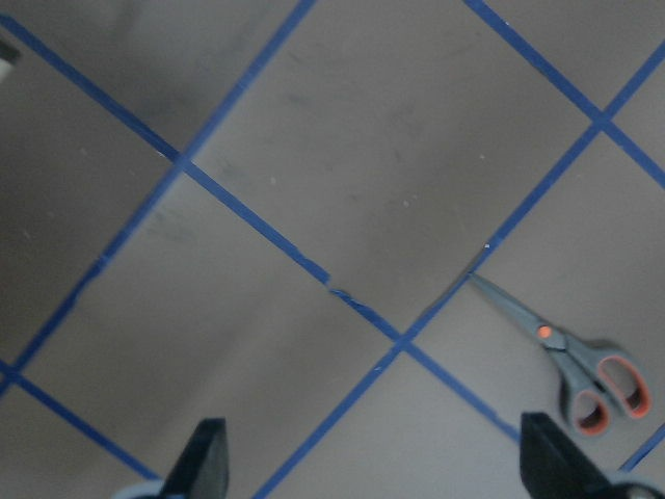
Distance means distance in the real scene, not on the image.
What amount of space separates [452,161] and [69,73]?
1.024ft

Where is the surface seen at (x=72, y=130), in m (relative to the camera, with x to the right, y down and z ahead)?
(-0.209, -0.097, 0.385)

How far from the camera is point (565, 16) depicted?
14.72 inches

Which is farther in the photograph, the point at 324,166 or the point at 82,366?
the point at 82,366

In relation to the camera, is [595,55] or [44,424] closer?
[595,55]

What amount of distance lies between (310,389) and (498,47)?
322 mm

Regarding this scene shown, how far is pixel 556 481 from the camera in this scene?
0.121m

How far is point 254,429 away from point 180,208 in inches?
8.05

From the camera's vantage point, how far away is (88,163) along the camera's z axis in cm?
39.0

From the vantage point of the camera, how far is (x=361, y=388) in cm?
42.4

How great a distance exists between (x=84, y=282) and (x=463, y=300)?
32.1 centimetres

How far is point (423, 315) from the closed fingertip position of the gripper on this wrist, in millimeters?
261

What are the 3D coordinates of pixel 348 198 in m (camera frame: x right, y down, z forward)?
(0.012, -0.044, 0.396)

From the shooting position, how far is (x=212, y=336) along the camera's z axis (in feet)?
1.360

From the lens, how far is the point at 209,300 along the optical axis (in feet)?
1.343

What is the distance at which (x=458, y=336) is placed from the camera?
0.416 m

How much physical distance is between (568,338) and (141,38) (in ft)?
1.399

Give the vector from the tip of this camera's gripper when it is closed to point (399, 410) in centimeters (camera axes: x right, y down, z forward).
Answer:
(4.6, 8.3, 26.7)

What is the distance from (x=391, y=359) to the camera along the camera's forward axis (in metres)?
0.419

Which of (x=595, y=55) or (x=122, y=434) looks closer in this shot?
(x=595, y=55)

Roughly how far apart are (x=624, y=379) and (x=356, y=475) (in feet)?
0.830

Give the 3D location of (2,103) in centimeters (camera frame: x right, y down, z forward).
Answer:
(-26.4, -11.8, 38.2)

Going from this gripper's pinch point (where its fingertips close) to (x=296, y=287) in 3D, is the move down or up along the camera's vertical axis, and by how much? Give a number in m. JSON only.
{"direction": "up", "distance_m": 0.027}

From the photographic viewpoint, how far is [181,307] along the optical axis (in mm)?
410

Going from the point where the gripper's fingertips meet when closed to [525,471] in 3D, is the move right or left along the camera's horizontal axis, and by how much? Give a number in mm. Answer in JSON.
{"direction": "right", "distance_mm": 44}
